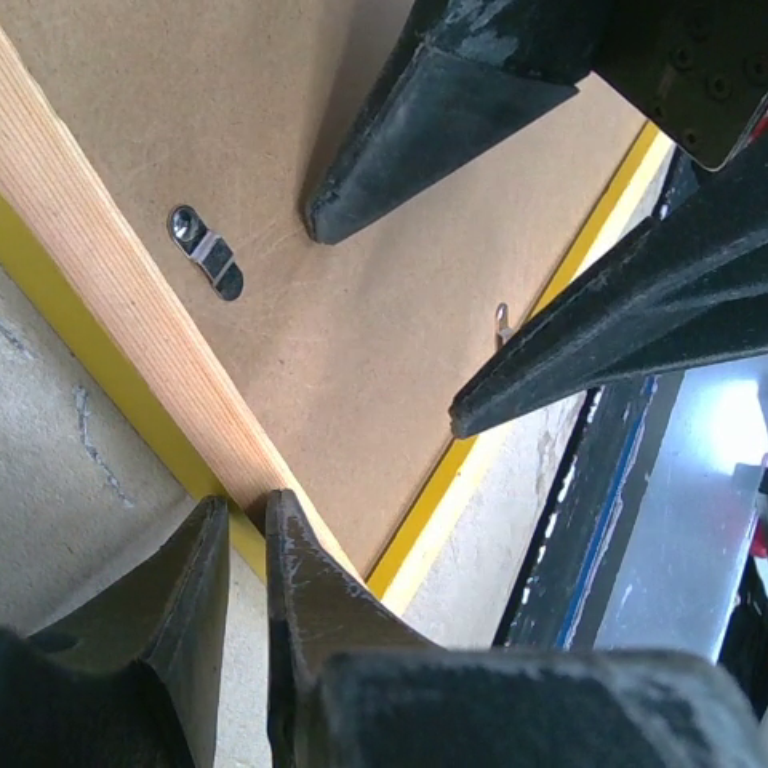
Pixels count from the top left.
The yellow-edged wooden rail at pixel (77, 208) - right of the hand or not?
no
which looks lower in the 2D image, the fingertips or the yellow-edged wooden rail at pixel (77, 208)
In the 2D image, the fingertips appear lower than the yellow-edged wooden rail at pixel (77, 208).
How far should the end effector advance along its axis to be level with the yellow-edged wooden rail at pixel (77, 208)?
Looks like 10 millimeters.
